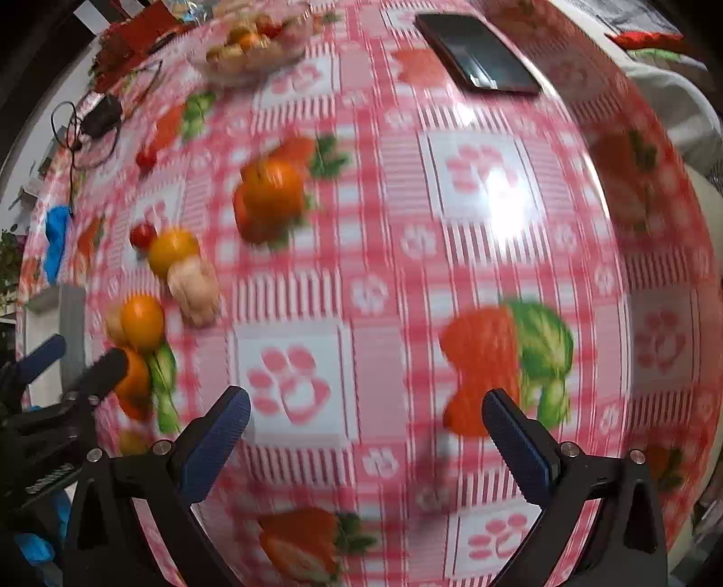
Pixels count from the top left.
Measured from the camera, point <321, 416> is 17.2 cm away.
Measured from the camera, point <284, 344> is 17.9 cm away.
Measured from the camera, point <439, 524> is 15.2 cm away.
Measured from the camera, point <157, 366> is 18.4 cm away.
Measured from the camera, point <262, 255> is 18.9 cm away.
Measured from the camera, point <240, 519> is 16.2 cm away.
The camera is separated from point <564, 118> by 18.6 cm.
